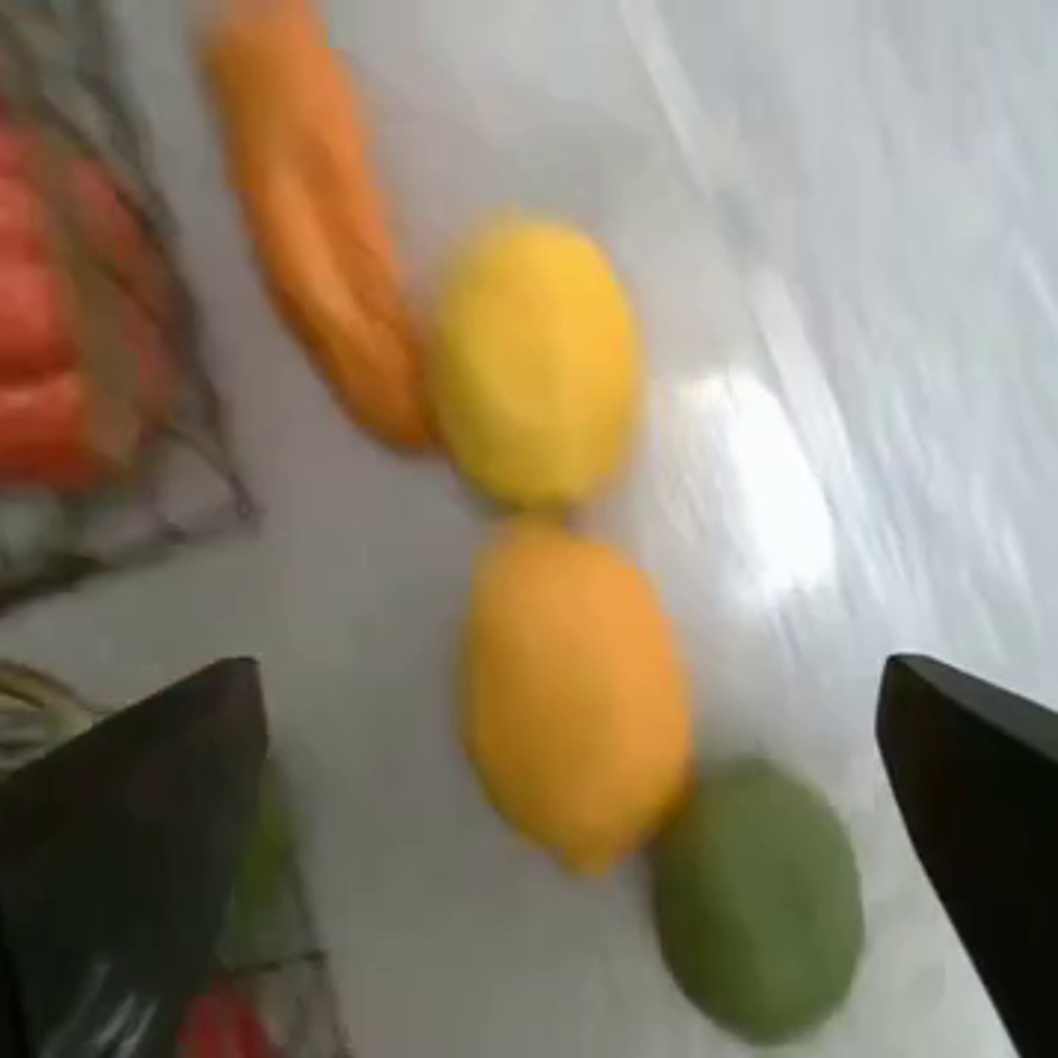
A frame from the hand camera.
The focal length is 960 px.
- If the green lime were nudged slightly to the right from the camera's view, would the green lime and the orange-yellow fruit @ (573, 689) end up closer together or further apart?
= further apart
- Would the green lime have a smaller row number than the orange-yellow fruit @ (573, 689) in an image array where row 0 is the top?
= no
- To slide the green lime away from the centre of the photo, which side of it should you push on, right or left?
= left
